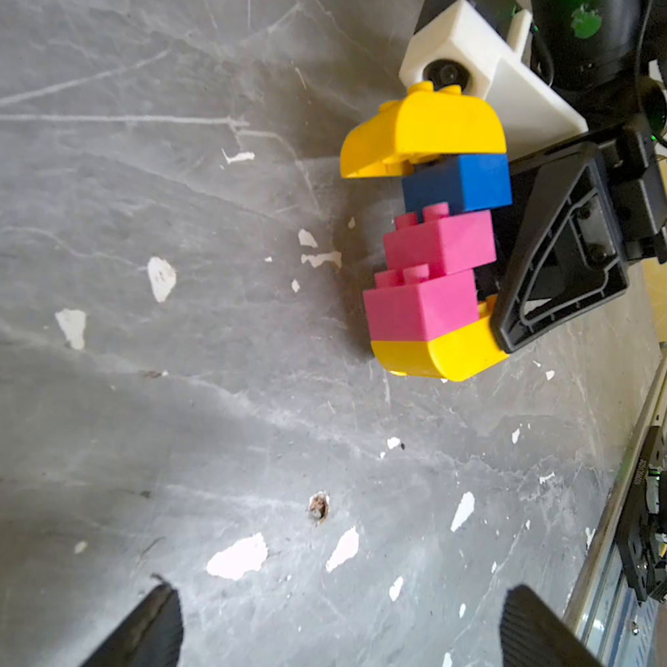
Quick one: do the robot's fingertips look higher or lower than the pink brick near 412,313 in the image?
lower
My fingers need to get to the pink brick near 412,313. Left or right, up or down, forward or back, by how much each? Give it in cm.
2.8 centimeters right, 3.0 centimeters up, 8.8 centimeters forward
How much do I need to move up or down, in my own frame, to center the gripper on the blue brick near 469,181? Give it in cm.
7.0 centimeters up
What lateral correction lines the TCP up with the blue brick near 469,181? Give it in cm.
4.8 centimeters right
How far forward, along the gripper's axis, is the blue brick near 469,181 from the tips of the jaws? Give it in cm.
10.5 centimeters
